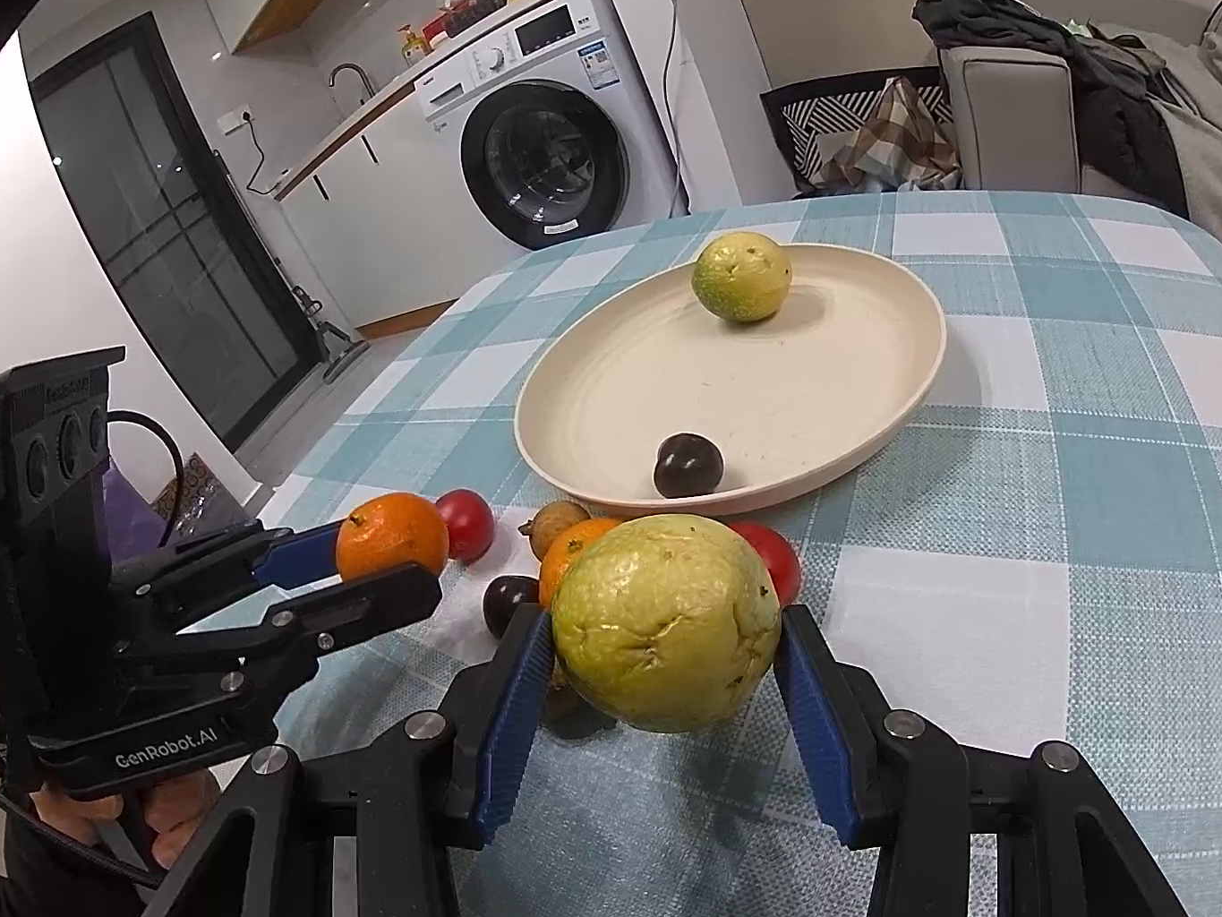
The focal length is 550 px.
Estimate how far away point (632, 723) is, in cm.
10.8
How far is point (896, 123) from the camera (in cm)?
111.7
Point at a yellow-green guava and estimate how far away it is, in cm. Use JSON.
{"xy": [665, 621], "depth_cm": 9.8}
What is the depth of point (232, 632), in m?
0.108
